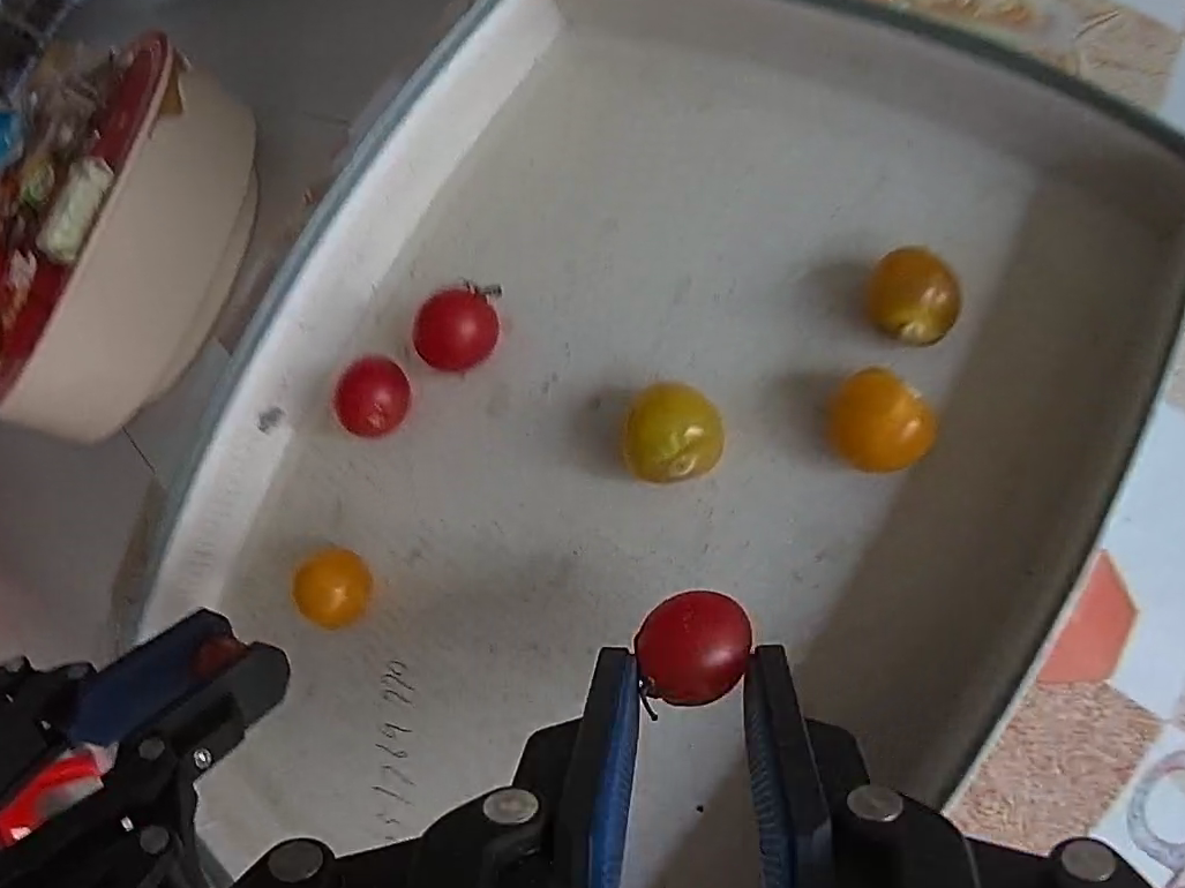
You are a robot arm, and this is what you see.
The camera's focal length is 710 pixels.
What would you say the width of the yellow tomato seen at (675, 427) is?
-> 2.1 cm.
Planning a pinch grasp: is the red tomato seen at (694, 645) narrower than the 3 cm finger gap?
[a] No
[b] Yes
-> [b]
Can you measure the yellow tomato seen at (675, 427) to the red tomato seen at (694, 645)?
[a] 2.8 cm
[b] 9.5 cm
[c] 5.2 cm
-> [c]
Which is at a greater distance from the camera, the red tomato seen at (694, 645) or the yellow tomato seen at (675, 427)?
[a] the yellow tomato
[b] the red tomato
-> [a]
